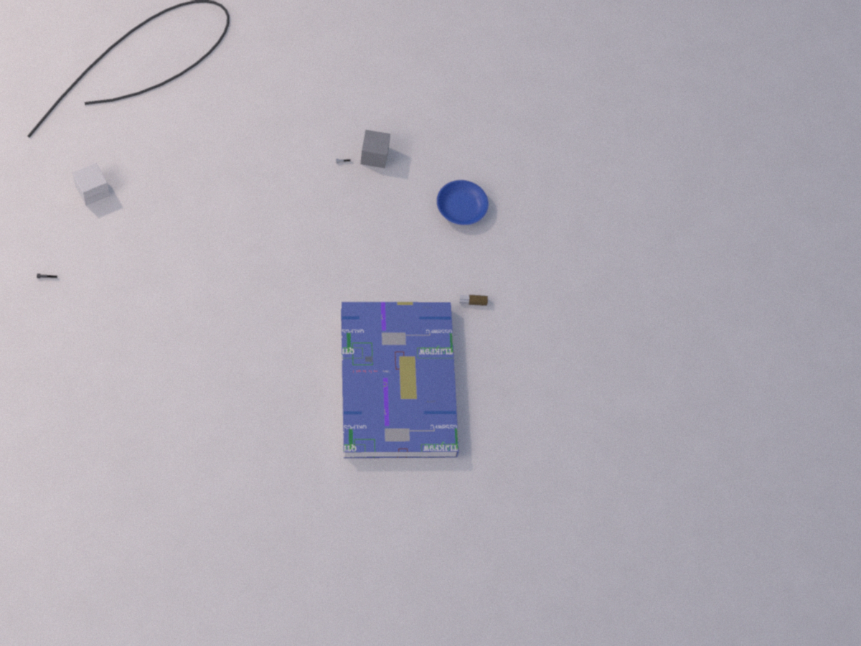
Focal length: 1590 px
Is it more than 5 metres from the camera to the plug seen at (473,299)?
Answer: nope
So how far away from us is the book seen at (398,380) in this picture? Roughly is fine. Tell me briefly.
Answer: The depth is 2.4 metres.
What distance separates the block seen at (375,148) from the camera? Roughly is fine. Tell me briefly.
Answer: 2.5 metres.
